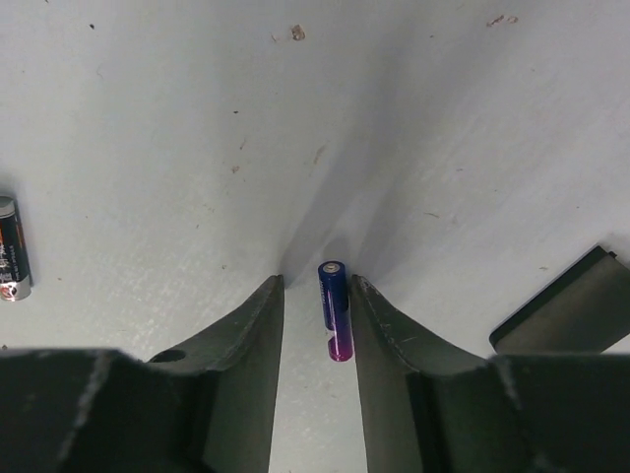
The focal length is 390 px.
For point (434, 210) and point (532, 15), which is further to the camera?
point (434, 210)

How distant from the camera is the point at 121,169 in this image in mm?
139

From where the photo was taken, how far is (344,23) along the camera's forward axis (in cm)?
11.4

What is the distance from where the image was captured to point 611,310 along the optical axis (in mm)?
148

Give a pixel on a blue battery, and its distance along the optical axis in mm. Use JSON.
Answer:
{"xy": [335, 310], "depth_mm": 151}

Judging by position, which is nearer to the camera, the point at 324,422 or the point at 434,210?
the point at 434,210

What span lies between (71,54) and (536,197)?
0.535ft

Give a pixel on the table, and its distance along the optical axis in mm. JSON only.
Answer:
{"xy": [149, 119], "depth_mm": 130}

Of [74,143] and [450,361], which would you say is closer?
[450,361]

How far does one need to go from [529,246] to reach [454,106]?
0.061 m

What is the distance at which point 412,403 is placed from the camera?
0.167ft

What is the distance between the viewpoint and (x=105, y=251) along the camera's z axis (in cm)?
15.5

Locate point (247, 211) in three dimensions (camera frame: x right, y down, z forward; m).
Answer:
(-0.027, -0.010, 0.144)

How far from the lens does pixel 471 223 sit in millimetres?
140

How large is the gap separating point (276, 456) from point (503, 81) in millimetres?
206

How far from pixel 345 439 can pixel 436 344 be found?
0.142 meters

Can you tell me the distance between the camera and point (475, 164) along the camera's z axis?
13.1 centimetres

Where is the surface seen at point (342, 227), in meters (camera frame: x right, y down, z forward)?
(0.008, -0.005, 0.144)

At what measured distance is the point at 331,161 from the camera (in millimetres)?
133
